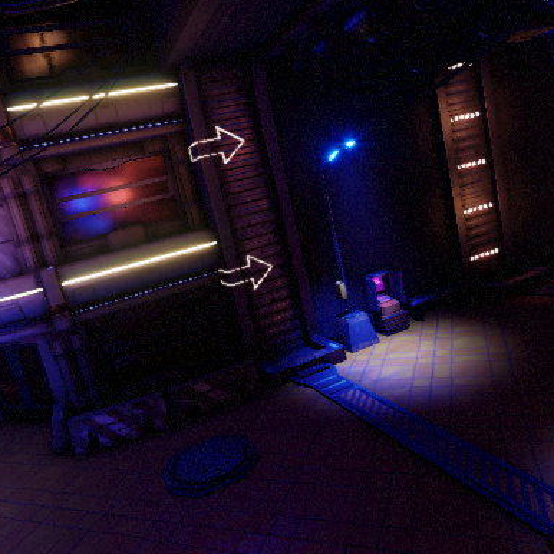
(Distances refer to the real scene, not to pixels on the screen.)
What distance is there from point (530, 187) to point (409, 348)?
32.0ft

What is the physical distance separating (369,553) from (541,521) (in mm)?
2420

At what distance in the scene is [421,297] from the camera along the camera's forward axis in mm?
15864

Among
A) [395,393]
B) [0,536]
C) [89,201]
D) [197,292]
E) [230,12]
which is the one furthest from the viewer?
[197,292]

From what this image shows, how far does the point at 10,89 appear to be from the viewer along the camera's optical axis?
11876 millimetres

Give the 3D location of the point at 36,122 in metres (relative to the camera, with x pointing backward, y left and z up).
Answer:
(-11.61, 6.35, 4.06)

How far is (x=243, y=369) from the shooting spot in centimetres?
1274

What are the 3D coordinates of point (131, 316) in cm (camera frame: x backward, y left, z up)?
(-1406, 462, -123)

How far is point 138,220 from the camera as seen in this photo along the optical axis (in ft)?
46.0

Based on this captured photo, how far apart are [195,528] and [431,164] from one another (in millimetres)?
14083

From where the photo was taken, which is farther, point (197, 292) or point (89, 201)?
point (197, 292)

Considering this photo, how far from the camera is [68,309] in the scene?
12.3 m

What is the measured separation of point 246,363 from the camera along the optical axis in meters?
12.8

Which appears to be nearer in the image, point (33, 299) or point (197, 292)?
point (33, 299)

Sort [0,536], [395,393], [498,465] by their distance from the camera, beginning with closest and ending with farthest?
[498,465]
[0,536]
[395,393]

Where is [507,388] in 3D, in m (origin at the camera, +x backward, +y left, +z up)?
(-10.53, -5.00, -2.44)

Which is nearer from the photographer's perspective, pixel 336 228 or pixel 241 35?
pixel 241 35

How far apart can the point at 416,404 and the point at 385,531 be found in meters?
3.93

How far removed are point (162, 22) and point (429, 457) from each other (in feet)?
39.2

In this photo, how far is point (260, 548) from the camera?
23.7ft

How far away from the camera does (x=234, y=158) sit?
1368cm

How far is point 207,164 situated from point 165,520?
911 cm

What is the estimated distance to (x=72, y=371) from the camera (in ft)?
43.2
